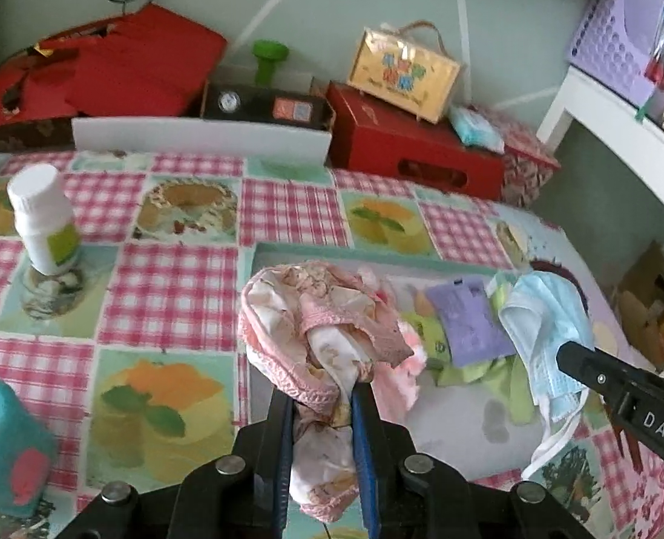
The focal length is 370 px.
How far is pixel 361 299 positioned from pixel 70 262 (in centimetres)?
31.1

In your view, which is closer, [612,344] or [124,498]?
[124,498]

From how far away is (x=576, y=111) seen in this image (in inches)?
26.99

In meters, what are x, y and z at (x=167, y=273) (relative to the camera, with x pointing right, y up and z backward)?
(-0.155, -0.002, -0.330)

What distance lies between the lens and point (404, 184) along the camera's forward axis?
21.78 inches

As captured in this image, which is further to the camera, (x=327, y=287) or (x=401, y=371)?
(x=401, y=371)

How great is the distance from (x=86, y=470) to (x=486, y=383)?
1.157 feet

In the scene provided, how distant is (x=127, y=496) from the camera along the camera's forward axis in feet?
0.193

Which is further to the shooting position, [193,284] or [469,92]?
[469,92]

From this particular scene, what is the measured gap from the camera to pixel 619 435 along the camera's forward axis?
320mm

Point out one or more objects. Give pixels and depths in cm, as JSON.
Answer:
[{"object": "checked tablecloth", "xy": [175, 296], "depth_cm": 31.4}, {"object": "white bottle", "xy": [45, 226], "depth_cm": 24.7}, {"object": "bunched pink floral cloth", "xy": [314, 326], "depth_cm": 11.8}]

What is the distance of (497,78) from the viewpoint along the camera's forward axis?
0.776 m

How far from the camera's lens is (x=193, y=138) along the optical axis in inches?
19.46

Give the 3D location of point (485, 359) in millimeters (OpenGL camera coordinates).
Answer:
(133, -75, -295)

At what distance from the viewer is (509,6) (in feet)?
2.077

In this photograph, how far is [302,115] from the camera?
1.725ft

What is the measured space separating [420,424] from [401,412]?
0.99 inches

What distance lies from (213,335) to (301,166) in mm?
297
